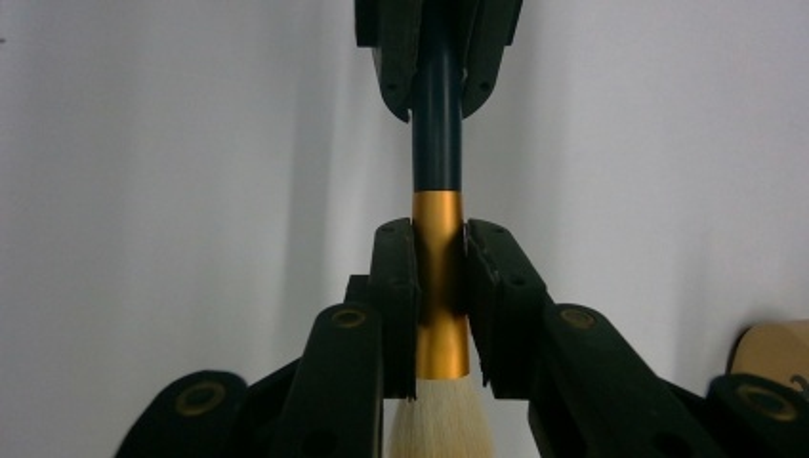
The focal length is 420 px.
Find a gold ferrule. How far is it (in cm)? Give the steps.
Location: (441, 348)
Opposite edges: (438, 191), (442, 378)
Apparent size = √((442 - 438)² + (378 - 191)²) = 187 px
Physical size ≈ 3.8 cm
Distance = focal length · physical size / apparent size = 420 · 3.8 / 187 = 8.5 cm
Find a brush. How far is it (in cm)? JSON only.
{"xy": [439, 420], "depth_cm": 8.4}
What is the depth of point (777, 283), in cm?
22.2
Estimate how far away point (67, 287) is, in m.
0.139
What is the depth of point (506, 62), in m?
0.180
